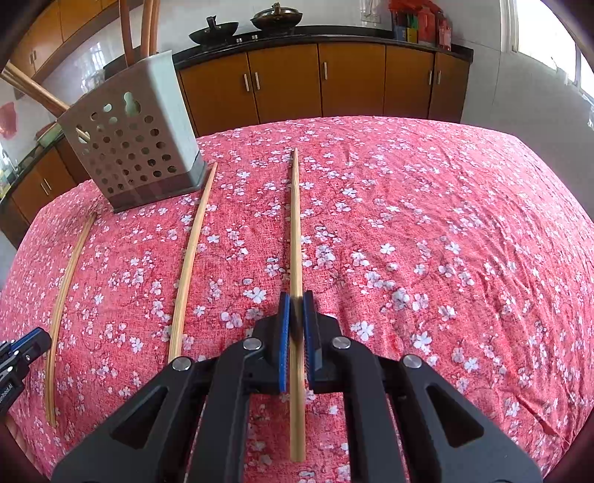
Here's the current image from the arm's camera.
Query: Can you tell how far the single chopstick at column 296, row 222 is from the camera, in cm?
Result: Around 16.6 cm.
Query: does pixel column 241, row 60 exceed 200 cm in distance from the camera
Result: no
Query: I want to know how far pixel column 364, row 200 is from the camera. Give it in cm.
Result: Roughly 18.2 cm.
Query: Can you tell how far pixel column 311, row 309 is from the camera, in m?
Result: About 0.102 m.
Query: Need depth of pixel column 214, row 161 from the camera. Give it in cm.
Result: Close to 24.7 cm.
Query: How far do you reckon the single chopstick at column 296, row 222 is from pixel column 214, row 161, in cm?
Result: Around 15.0 cm.
